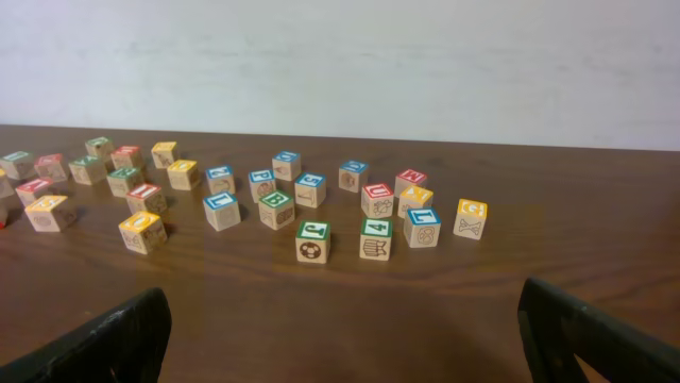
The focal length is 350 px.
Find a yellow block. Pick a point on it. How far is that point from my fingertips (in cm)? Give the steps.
Where the fingertips would meet: pixel (335, 316), depth ≈ 9.5 cm
Yellow block: pixel (471, 207), depth ≈ 38.0 cm
Forward = object depth - fingertip depth = 38.0 - 9.5 = 28.5 cm
Right of the fingertips ≈ 14.9 cm
Down from the fingertips ≈ -1.5 cm
Total distance = √(forward² + right² + down²) = √(28.5² + 14.9² + (-1.5)²) = 32.2 cm
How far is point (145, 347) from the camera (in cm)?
8.1
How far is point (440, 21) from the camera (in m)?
0.514
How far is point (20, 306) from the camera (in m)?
0.301
